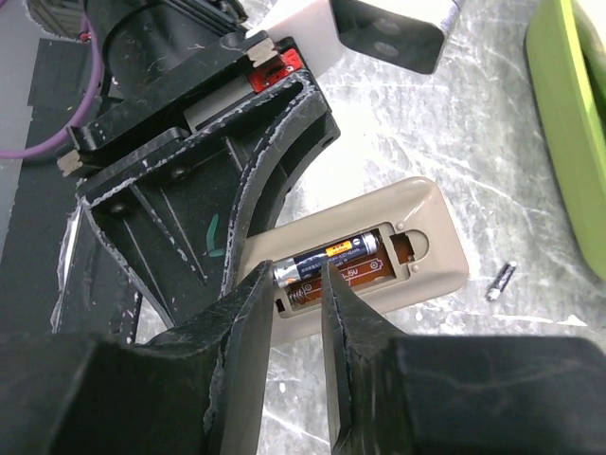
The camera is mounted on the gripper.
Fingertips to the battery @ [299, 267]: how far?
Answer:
Something like 0.1 inches.
